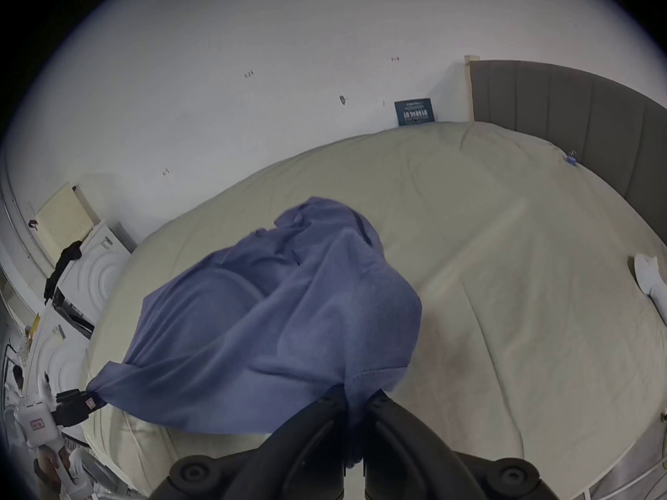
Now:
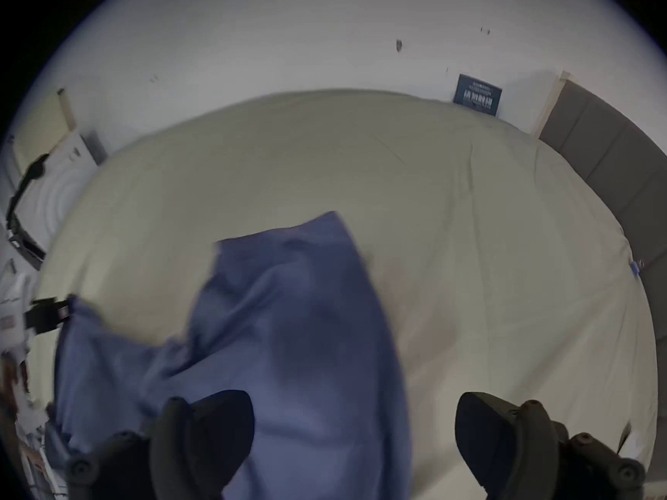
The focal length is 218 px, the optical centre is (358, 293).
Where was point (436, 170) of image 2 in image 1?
[386, 172]
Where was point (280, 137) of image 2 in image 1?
[295, 188]
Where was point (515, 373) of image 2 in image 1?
[456, 228]
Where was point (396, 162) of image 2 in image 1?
[363, 177]
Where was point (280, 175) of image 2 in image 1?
[304, 202]
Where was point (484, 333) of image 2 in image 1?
[427, 218]
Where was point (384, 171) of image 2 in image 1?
[357, 183]
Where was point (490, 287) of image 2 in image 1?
[425, 202]
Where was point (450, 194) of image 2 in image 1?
[396, 178]
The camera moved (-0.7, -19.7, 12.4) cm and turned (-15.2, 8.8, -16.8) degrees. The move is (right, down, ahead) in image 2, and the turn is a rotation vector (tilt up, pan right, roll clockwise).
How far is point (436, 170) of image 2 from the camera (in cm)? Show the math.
Same point in image 1: (386, 172)
Lens distortion: too large to triangulate
Estimated depth ~ 24.2 cm
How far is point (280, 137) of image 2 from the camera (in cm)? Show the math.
Same point in image 1: (295, 188)
Lens distortion: too large to triangulate
Estimated depth ~ 27.3 cm
